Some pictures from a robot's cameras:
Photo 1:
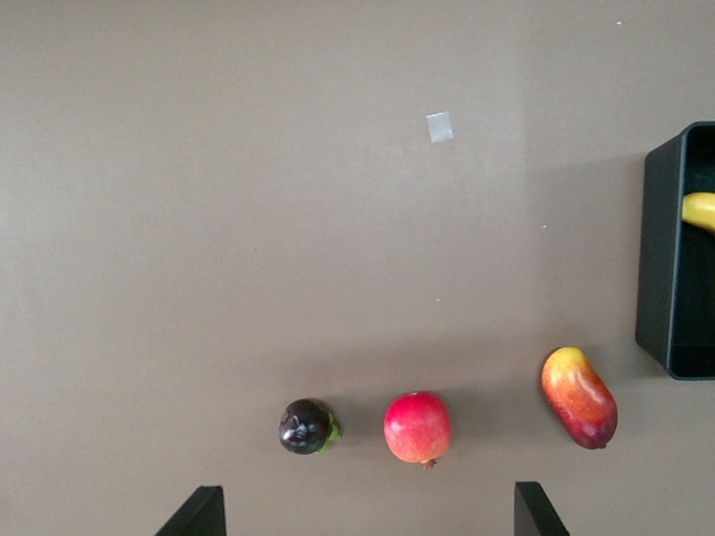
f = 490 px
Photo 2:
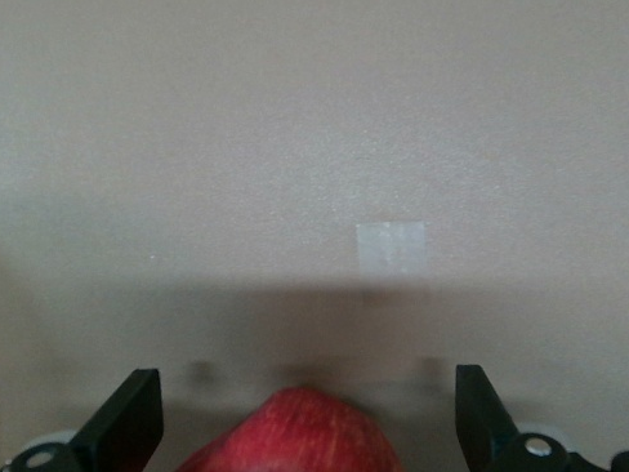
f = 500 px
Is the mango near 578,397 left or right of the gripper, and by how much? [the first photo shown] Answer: Right 7.9 inches
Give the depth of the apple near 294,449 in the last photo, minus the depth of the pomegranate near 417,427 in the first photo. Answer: -15.8 inches
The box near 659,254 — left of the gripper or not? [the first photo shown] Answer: No
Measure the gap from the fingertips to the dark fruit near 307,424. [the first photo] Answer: Approximately 16.0 inches
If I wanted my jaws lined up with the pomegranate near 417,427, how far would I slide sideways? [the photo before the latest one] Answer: Right 1.0 inches
